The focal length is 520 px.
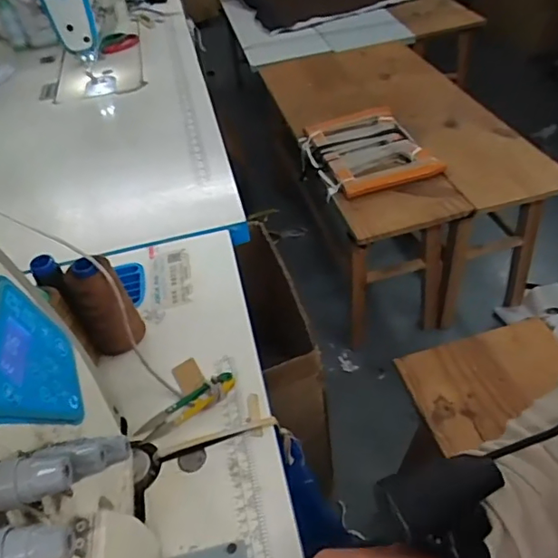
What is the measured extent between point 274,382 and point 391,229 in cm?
49.9

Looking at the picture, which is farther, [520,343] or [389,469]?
[389,469]

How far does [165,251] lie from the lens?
669 millimetres

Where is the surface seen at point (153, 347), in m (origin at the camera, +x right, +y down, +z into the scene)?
(-0.133, 0.072, 0.551)

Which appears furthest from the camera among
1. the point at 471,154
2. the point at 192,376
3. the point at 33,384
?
the point at 471,154

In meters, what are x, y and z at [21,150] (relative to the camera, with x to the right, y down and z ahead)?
(-0.544, -0.270, 1.100)

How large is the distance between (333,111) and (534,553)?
1.455 meters

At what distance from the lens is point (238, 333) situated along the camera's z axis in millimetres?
552

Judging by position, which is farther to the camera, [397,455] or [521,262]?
[521,262]

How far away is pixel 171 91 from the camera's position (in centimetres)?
105.1

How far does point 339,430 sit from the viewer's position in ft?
4.083

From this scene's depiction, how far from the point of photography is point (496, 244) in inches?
54.36

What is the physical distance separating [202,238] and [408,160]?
79.1 cm

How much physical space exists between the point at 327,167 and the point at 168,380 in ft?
3.012

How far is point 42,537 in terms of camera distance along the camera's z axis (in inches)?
8.77

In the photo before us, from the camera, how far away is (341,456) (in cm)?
119.4

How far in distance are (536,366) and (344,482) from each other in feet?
1.763

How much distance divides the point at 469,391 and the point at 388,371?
0.619 metres

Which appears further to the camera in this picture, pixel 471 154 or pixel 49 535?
pixel 471 154

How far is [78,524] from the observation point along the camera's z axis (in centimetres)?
31.6

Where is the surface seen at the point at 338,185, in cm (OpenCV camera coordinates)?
(14.2, -22.4, 124.4)

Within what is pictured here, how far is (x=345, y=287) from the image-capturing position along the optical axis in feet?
5.058

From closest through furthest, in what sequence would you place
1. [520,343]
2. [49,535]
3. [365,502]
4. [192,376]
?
[49,535] < [192,376] < [520,343] < [365,502]
